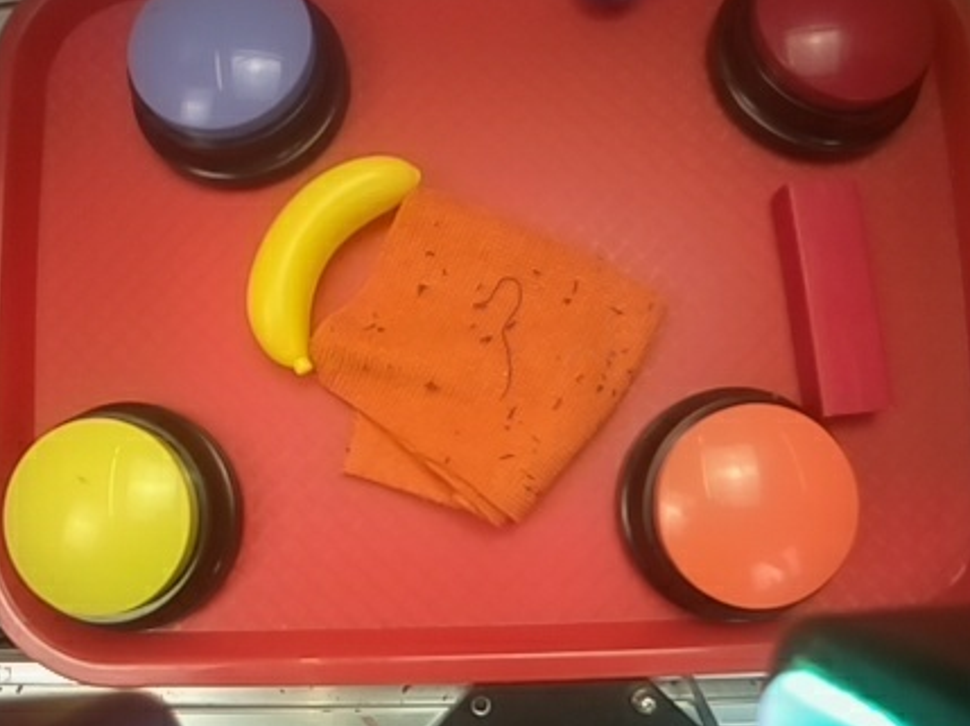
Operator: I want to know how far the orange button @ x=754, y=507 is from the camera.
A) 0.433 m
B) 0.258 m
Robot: B)
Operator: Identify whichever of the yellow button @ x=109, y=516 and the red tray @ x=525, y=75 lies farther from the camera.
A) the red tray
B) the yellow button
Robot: A)
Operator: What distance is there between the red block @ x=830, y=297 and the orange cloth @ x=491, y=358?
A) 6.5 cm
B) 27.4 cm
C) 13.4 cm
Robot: C)
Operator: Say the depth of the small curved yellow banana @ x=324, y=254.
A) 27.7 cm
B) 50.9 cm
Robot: A)
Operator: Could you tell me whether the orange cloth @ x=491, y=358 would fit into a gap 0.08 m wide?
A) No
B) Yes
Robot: A)
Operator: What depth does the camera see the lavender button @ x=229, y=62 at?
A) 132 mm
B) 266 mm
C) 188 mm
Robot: B)
